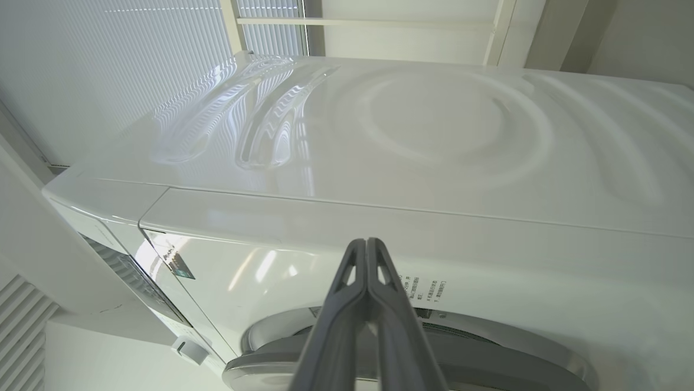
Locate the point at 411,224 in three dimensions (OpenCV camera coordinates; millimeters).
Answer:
(52, 24, 231)

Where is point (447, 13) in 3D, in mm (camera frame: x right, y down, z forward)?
(270, -490, 771)

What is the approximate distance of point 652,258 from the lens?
0.649 ft

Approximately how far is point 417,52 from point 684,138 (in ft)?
2.271

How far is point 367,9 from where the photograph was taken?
0.805 m

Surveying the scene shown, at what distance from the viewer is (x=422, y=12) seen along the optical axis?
0.782m

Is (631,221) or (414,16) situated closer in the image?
(631,221)

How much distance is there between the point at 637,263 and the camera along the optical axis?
196 mm

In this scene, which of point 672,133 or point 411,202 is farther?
point 672,133

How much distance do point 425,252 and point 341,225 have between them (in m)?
0.067

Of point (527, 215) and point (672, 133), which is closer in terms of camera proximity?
point (527, 215)

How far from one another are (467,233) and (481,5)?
0.783 m

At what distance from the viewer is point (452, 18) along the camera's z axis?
0.778 meters

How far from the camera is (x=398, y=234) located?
0.735 feet

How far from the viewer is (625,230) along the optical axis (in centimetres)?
21.8

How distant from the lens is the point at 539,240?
213 mm

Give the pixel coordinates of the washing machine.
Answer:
(512,266)

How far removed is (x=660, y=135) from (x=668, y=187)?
0.104 m
